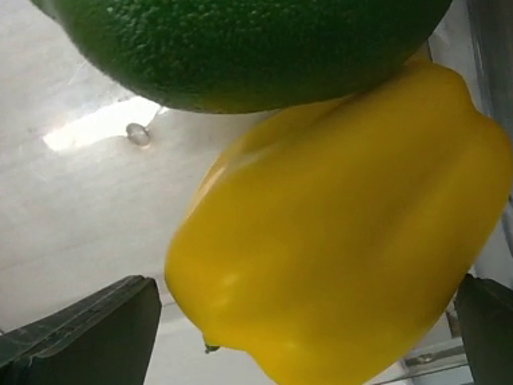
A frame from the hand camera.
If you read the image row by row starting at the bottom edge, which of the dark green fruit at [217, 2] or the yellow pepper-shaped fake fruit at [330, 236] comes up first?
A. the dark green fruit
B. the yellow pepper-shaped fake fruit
B.
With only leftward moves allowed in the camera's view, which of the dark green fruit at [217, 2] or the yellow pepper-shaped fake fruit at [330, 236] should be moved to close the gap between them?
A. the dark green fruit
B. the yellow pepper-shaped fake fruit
B.
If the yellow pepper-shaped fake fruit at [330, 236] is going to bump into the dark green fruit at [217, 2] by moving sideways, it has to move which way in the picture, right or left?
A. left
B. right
A.
